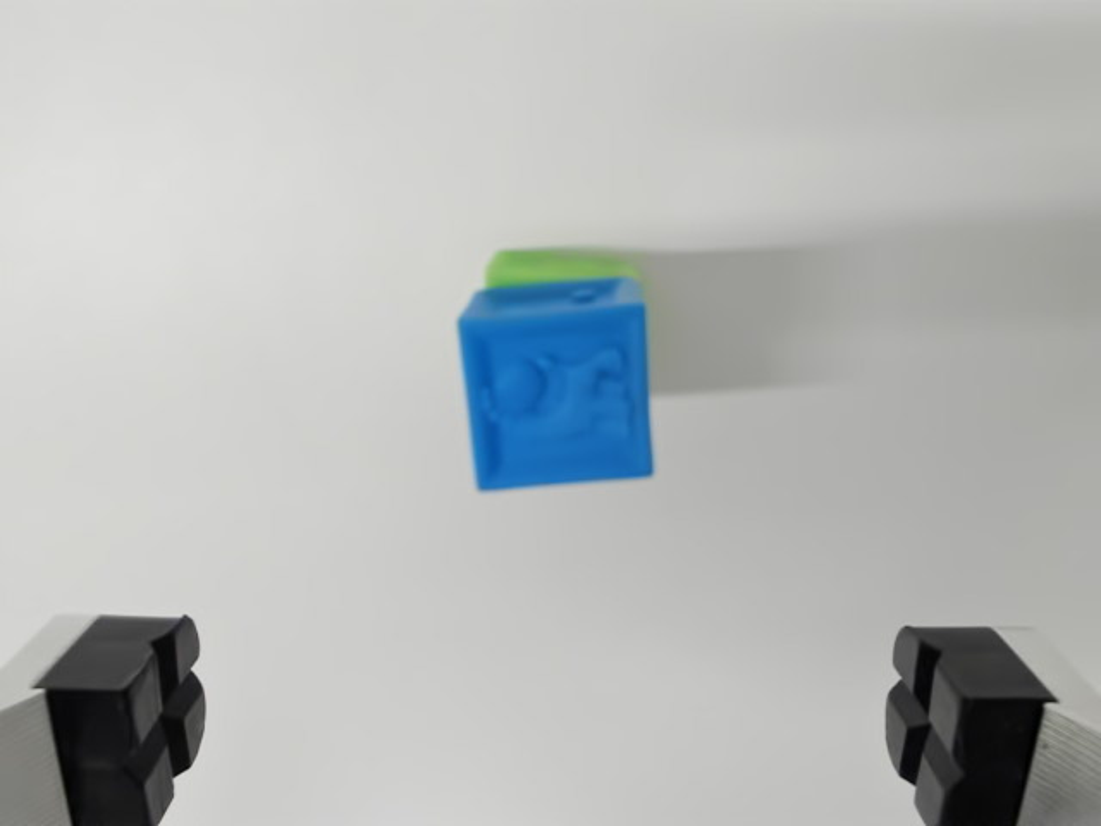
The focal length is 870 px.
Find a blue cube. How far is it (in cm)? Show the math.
Pixel: (553, 351)
Edge pixels: (466, 390), (646, 375)
Size in the image = √((646 - 466)² + (390 - 375)²) = 181 px
Actual size ≈ 5.2 cm
Distance from the camera = focal length × actual size / size in the image = 870 × 5.2 / 181 = 25.0 cm
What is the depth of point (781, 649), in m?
0.39
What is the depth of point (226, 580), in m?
0.38
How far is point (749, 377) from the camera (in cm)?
35.6
